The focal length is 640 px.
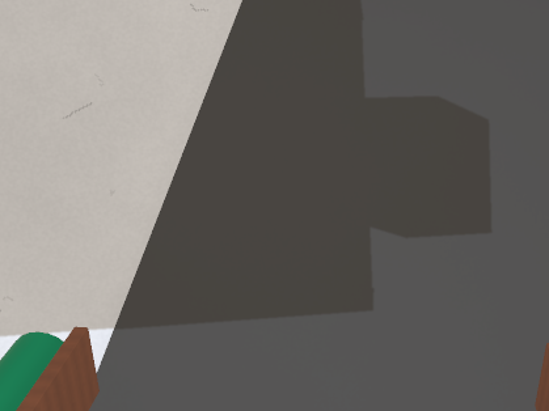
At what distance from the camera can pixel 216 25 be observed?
0.137m

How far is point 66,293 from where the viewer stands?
5.53 inches

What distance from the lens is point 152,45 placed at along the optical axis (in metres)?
0.137

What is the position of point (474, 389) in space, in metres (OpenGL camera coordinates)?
(0.046, -0.042, -0.142)

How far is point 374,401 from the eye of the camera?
0.142m

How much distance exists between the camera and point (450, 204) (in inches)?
5.49

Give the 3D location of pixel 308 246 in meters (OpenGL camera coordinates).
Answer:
(0.008, -0.009, -0.140)

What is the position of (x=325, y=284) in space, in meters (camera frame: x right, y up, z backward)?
(0.012, -0.017, -0.140)

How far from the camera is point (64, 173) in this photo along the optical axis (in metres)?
0.139

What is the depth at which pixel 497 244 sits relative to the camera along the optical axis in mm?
140

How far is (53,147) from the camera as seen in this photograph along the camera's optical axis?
13.9 centimetres

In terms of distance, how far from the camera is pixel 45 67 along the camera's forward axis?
13.8 cm
